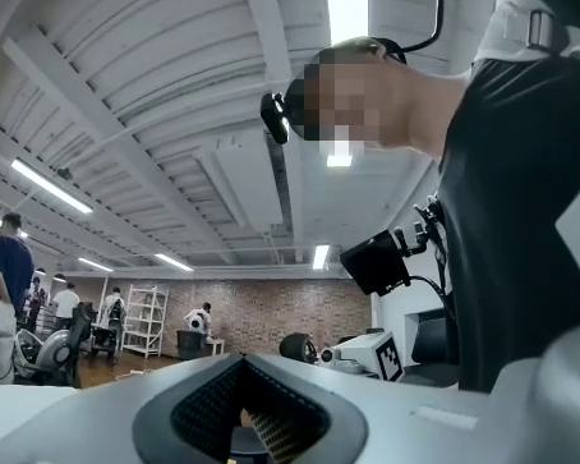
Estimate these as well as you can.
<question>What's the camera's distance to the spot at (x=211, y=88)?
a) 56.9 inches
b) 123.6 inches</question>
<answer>a</answer>
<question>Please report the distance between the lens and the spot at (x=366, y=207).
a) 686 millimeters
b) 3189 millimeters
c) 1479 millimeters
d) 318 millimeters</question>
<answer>b</answer>
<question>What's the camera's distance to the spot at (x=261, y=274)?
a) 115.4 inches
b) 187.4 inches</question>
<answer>b</answer>
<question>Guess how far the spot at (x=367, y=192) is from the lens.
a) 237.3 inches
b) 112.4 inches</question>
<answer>b</answer>
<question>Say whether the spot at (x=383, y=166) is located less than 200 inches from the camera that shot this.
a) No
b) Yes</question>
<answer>b</answer>
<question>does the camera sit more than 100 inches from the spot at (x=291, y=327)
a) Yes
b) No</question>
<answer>a</answer>
